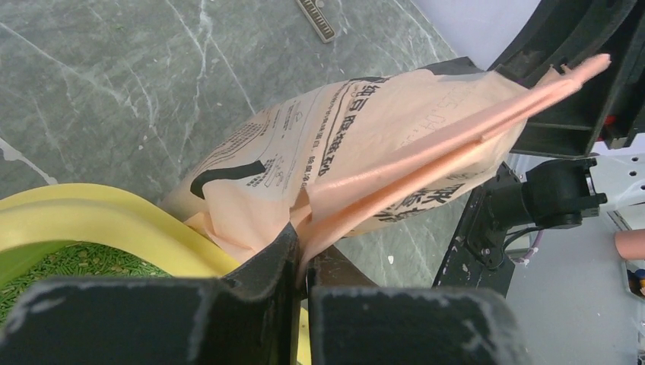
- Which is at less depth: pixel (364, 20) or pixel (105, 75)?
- pixel (105, 75)
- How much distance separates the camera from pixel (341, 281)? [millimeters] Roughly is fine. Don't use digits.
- seventy-seven millimetres
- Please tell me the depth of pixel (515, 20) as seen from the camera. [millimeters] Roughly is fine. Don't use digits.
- five hundred eighty-three millimetres
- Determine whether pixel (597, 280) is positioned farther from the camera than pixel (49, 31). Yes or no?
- yes
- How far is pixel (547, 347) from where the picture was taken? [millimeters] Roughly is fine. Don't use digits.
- five hundred eight millimetres
